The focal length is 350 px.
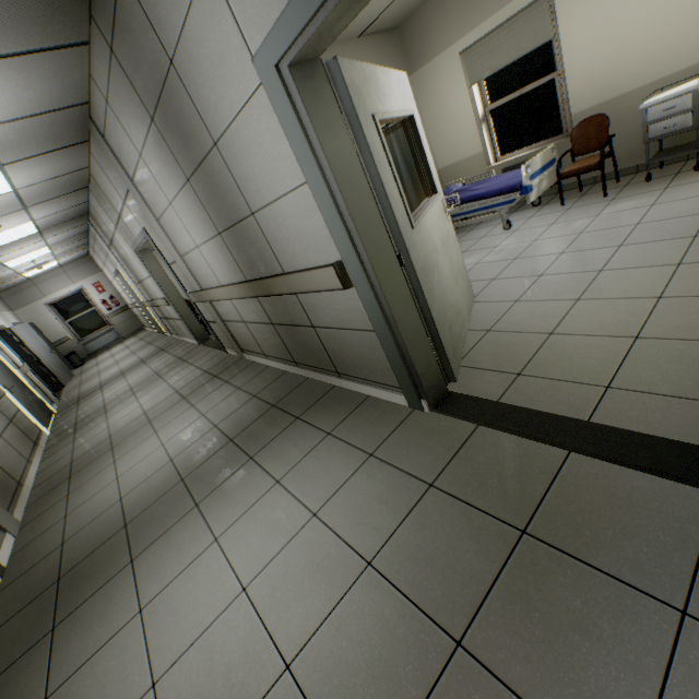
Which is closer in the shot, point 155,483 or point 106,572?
point 106,572

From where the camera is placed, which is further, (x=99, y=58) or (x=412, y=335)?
(x=99, y=58)

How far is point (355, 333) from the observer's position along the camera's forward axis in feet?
8.27

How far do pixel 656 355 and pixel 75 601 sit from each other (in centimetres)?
390

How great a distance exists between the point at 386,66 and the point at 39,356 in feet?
36.8

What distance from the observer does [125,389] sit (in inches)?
268

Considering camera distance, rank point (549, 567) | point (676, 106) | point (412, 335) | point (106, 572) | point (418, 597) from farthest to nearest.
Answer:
1. point (676, 106)
2. point (106, 572)
3. point (412, 335)
4. point (418, 597)
5. point (549, 567)

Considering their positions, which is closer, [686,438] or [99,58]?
[686,438]

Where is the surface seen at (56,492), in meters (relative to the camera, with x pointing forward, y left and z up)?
(3.96, 3.33, -1.62)

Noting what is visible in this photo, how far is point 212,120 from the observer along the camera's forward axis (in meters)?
2.24

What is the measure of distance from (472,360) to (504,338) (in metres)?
0.34

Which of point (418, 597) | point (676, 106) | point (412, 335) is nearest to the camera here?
point (418, 597)

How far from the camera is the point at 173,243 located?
445 centimetres

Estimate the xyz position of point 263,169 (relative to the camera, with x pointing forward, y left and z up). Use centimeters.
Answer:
(216, 53, 111)

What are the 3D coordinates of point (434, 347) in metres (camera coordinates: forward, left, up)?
(2.39, -0.58, 0.01)

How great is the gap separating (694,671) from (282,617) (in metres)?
1.46

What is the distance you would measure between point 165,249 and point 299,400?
3.26 metres

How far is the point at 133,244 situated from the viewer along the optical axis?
20.0 feet

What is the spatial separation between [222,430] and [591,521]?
10.1 ft

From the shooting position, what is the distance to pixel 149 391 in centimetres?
591

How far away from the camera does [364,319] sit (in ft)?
7.64

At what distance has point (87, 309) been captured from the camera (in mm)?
13445

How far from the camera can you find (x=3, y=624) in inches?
94.7
